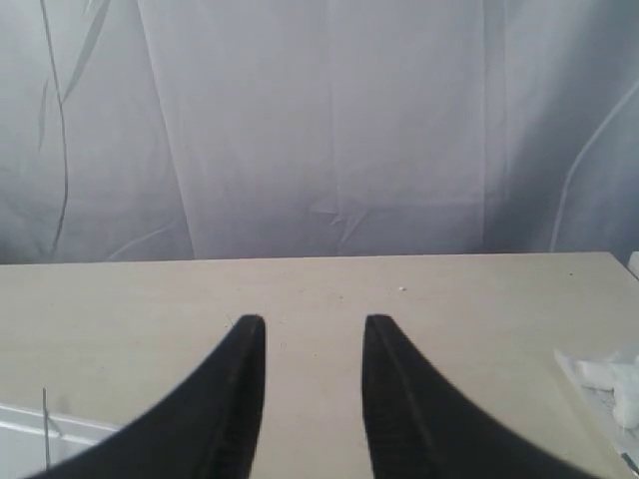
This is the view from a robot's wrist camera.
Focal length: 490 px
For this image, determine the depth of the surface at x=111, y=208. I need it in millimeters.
823 mm

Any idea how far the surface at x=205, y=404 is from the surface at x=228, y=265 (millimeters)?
610 mm

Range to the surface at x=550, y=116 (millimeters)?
698 mm

